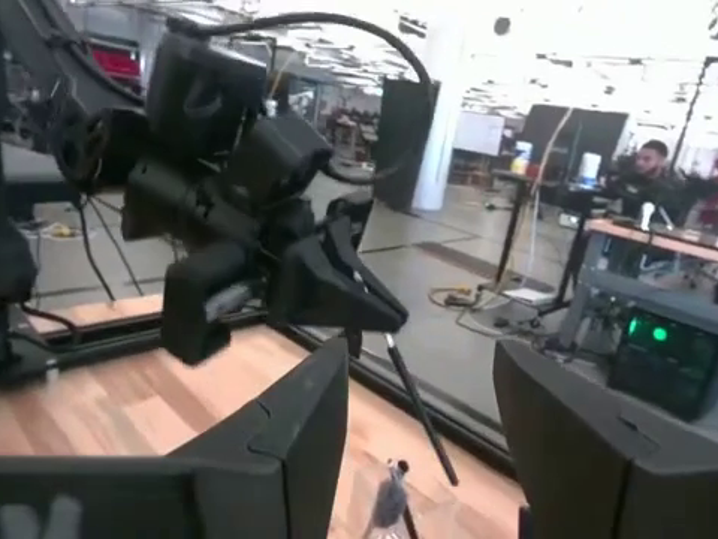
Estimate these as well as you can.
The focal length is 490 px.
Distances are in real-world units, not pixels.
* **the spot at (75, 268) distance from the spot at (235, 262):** 3.22 m
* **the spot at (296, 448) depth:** 0.06 m
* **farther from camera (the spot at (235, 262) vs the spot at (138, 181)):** the spot at (138, 181)
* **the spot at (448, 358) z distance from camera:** 2.65 m
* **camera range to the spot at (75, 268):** 3.01 m
